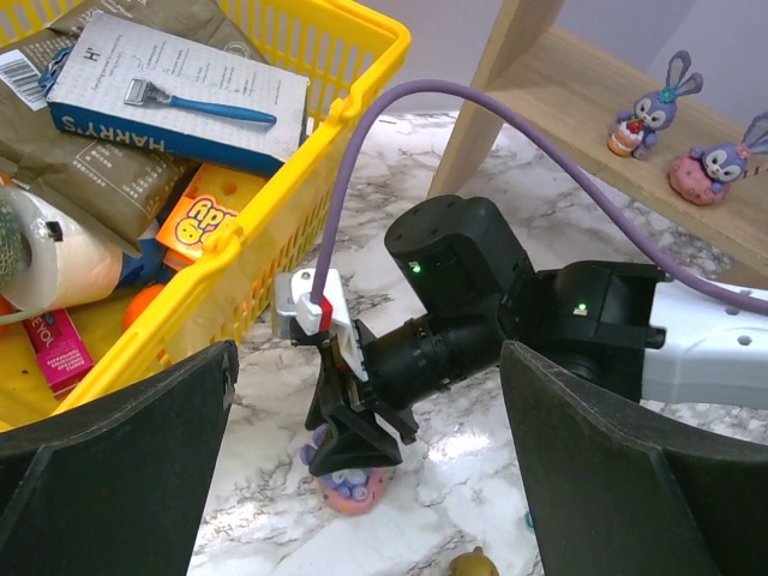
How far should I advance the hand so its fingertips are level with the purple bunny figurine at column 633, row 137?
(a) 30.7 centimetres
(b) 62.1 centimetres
(a) 30.7 centimetres
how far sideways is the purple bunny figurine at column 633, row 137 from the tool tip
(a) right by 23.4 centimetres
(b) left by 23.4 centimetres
(a) right by 23.4 centimetres
